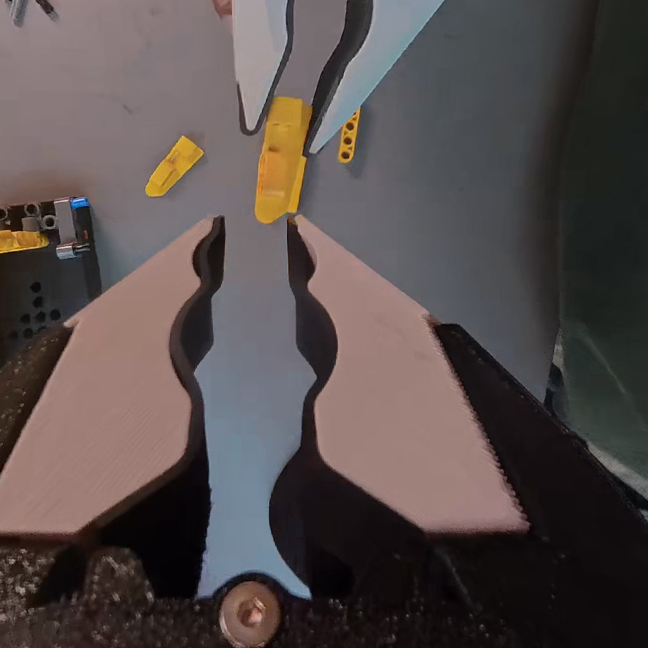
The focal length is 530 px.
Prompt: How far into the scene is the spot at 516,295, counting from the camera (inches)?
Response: 12.8 inches

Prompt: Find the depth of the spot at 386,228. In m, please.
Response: 0.310 meters

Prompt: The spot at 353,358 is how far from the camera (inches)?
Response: 3.6 inches

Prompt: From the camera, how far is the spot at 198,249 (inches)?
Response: 4.5 inches

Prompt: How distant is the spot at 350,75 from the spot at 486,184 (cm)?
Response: 17.8 centimeters

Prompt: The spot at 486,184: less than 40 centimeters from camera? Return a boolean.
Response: true

